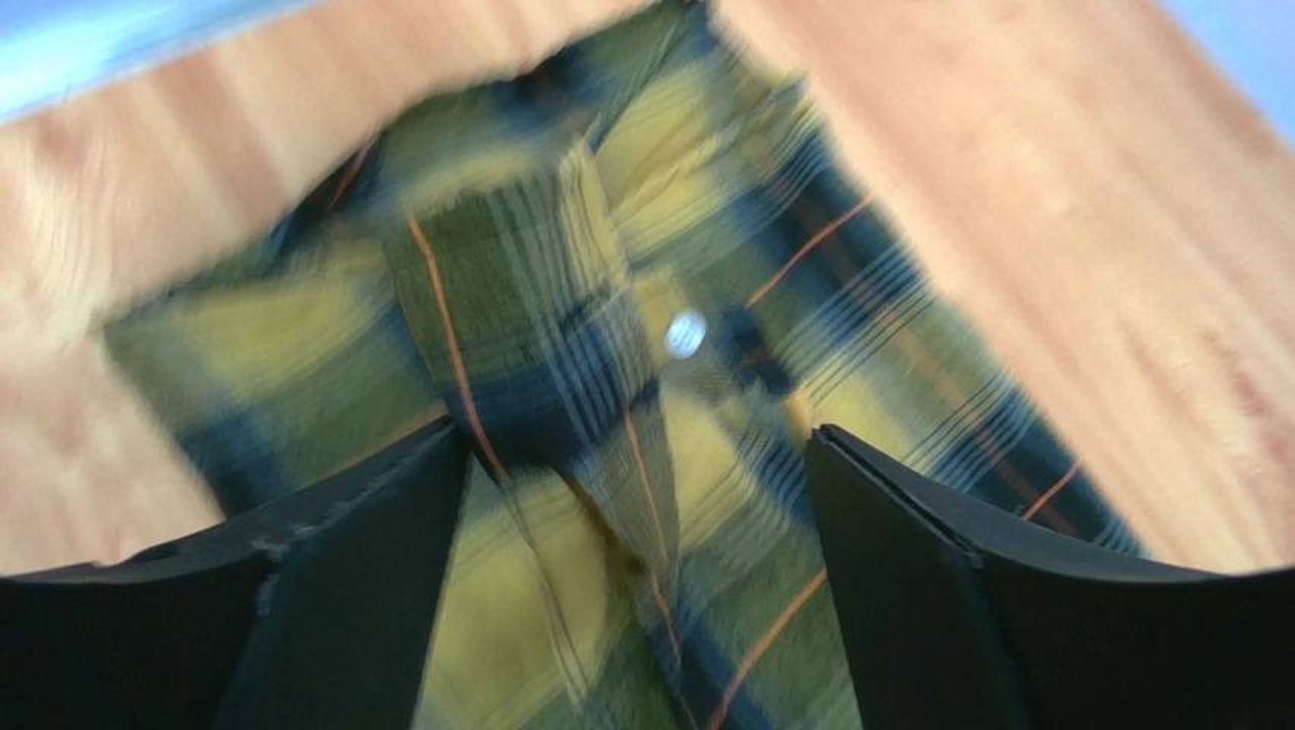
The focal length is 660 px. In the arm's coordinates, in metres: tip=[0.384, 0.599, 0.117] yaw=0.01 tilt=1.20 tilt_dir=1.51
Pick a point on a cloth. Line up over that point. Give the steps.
Cloth: pixel (668, 327)
Where the gripper would land: (594, 488)
Offset right in the image: about 0.022 m
Offset up in the image: about 0.053 m
Image right, in the arm's axes = (cos(yaw), sin(yaw)) = (cos(0.01), sin(0.01)) = (1.000, 0.010)
Image up, in the arm's axes = (-sin(yaw), cos(yaw)) = (-0.010, 1.000)
Move = offset right * image right + offset up * image up = 0.022 * (1.000, 0.010) + 0.053 * (-0.010, 1.000) = (0.021, 0.053) m
Goal = tip + move = (0.384, 0.599) + (0.021, 0.053) = (0.405, 0.652) m
Distance to move = sqrt(0.021^2 + 0.053^2) = 0.057 m
Lined up before the move (within 0.02 m)? 0.057 >= 0.02, so no
